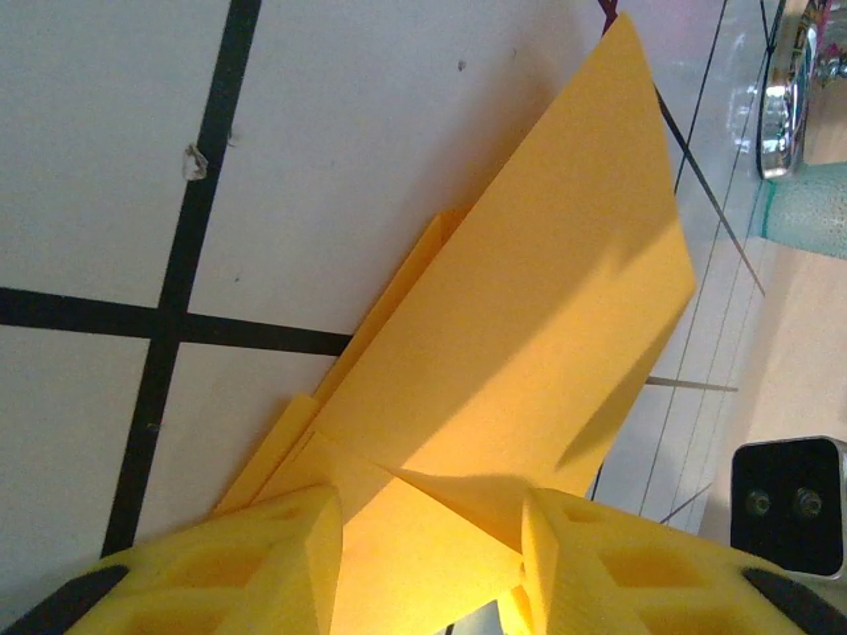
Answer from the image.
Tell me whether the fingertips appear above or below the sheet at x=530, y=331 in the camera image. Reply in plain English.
In the camera image, the fingertips are below the sheet at x=530, y=331.

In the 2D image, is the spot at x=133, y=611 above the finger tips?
No.

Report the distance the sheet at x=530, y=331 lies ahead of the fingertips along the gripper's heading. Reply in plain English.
Around 1.7 inches to go.

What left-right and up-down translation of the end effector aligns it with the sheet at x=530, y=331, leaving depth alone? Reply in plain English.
Approximately 1.0 inches right and 0.6 inches up.

